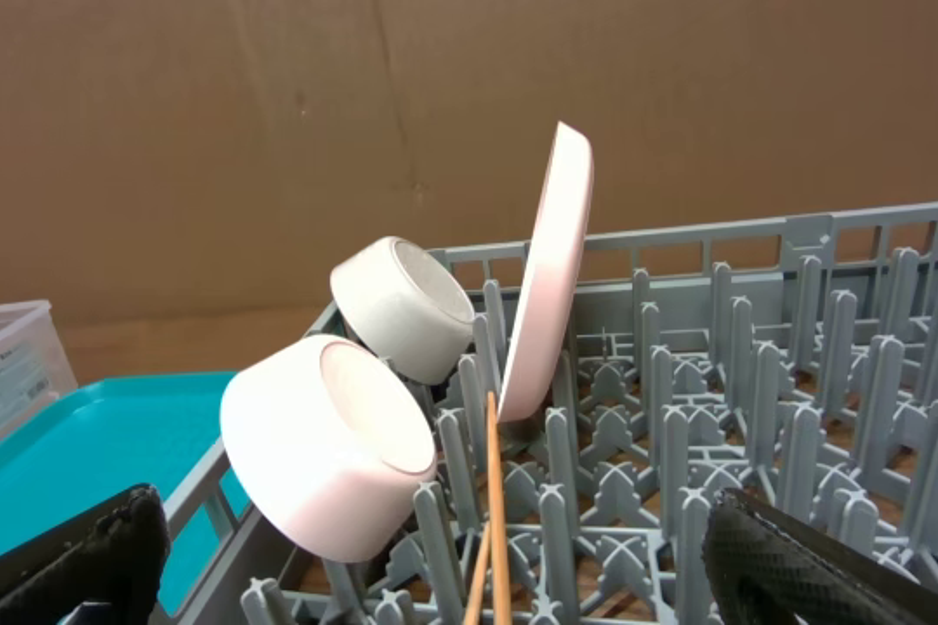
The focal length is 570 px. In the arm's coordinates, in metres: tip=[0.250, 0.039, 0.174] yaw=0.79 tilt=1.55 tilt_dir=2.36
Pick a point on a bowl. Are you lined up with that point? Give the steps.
Bowl: at (330, 447)
Where the gripper would land if it went straight down: below the image
Error right in the image ~ -0.060 m
Error up in the image ~ 0.124 m
Image right, in the arm's axes = (cos(yaw), sin(yaw)) = (cos(0.79), sin(0.79)) = (0.704, 0.710)
Image up, in the arm's axes = (-sin(yaw), cos(yaw)) = (-0.710, 0.704)
Move = error right * image right + error up * image up = -0.060 * (0.704, 0.710) + 0.124 * (-0.710, 0.704) = (-0.130, 0.045) m
New position = tip + move = (0.250, 0.039) + (-0.130, 0.045) = (0.120, 0.084) m
Length of the move = sqrt((-0.130)**2 + 0.045**2) = 0.138 m
Lined up (within 0.02 m)? 0.138 >= 0.02, so no
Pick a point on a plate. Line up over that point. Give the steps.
Plate: at (548, 261)
Where the gripper would land if it went straight down: below the image
Error right in the image ~ 0.050 m
Error up in the image ~ 0.186 m
Image right, in the arm's axes = (cos(yaw), sin(yaw)) = (cos(0.79), sin(0.79)) = (0.704, 0.710)
Image up, in the arm's axes = (-sin(yaw), cos(yaw)) = (-0.710, 0.704)
Move = error right * image right + error up * image up = 0.050 * (0.704, 0.710) + 0.186 * (-0.710, 0.704) = (-0.097, 0.166) m
New position = tip + move = (0.250, 0.039) + (-0.097, 0.166) = (0.153, 0.205) m
Length of the move = sqrt((-0.097)**2 + 0.166**2) = 0.192 m
Lined up before moving (within 0.02 m)? 0.192 >= 0.02, so no
